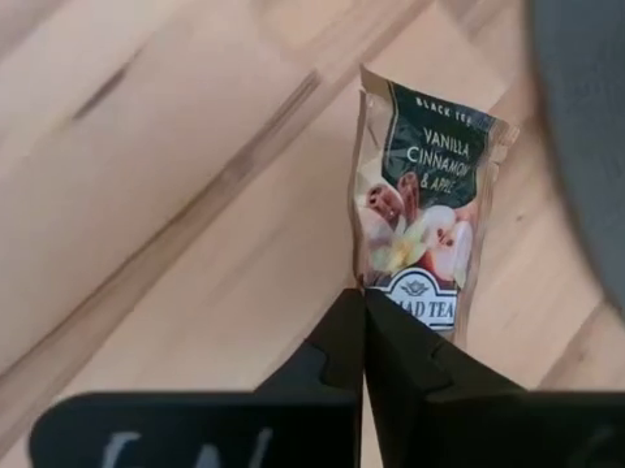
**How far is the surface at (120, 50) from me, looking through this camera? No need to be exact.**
Its depth is about 119 mm.

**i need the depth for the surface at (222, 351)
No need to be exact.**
131 mm or so.

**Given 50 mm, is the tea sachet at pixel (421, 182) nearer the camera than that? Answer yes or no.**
No

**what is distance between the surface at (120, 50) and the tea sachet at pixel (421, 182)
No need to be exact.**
Best guess: 91 mm.

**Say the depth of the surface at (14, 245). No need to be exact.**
115 mm.

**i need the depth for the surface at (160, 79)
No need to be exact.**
122 mm, roughly.

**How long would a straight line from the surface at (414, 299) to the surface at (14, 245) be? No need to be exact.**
roughly 109 mm

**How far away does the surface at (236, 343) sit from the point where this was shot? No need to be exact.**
About 132 mm from the camera.

